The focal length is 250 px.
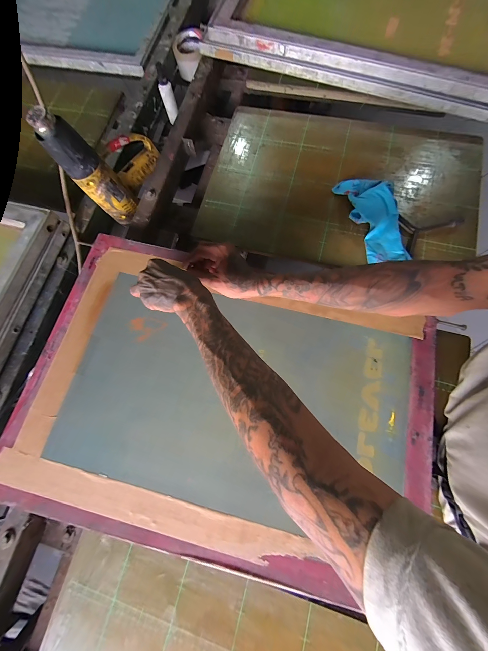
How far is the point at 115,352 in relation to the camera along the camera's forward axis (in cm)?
43.0

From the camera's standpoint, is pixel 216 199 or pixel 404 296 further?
pixel 216 199

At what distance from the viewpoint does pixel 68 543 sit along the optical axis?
0.442m

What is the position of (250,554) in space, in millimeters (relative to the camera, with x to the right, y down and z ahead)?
(10, 328, 354)

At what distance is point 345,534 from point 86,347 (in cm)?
44.6

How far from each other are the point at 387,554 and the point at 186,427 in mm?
323

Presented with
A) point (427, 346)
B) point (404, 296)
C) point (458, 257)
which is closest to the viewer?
point (404, 296)

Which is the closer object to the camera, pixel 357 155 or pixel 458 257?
pixel 458 257

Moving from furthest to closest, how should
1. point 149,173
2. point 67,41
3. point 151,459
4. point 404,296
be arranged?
point 67,41, point 149,173, point 151,459, point 404,296

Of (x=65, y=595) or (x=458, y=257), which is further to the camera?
(x=458, y=257)

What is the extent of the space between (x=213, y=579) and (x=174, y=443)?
0.785 ft

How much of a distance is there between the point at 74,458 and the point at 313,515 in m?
0.386

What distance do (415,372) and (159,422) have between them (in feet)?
1.447

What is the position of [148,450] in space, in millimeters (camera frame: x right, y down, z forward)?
(-148, 194, 385)

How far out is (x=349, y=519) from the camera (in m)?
0.154

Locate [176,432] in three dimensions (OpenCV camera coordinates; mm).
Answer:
(-108, 172, 397)

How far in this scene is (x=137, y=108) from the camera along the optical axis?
2.006 ft

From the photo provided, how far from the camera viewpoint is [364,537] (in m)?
0.145

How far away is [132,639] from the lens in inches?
15.31

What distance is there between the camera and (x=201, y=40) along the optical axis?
0.604 m

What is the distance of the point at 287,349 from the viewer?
0.433m

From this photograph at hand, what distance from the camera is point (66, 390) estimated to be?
415 millimetres

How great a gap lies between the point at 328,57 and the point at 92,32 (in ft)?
2.344
